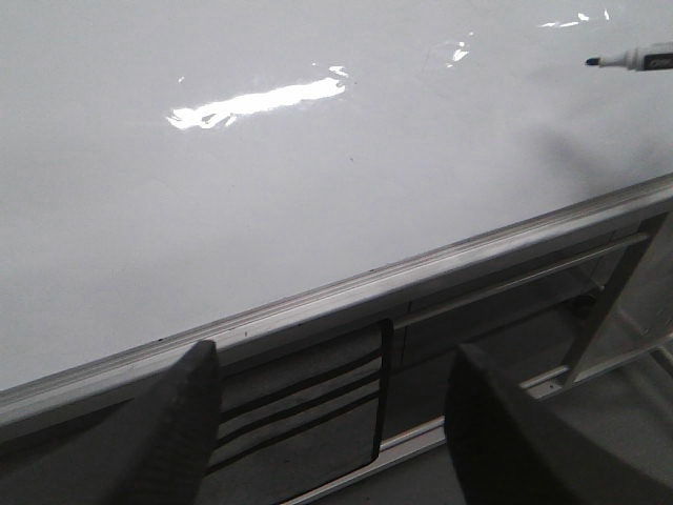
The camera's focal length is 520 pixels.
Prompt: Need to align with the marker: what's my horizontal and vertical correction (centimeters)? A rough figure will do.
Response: right by 17, up by 6

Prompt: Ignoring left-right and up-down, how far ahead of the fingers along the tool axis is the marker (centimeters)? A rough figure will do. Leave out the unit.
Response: 19

